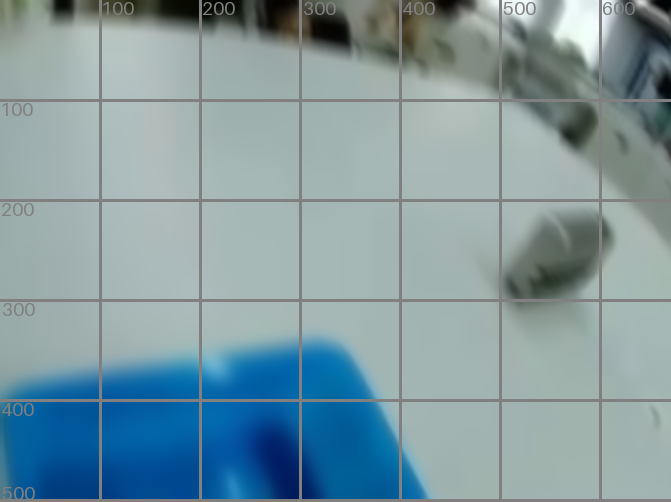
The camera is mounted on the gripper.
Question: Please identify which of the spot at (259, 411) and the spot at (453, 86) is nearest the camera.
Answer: The spot at (259, 411).

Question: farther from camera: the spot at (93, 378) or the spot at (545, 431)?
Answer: The spot at (545, 431).

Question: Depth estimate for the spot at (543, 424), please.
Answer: 27.6 centimeters.

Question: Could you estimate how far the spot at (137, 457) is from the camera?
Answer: 15.6 centimeters.

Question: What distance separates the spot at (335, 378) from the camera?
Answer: 17.4 centimeters.

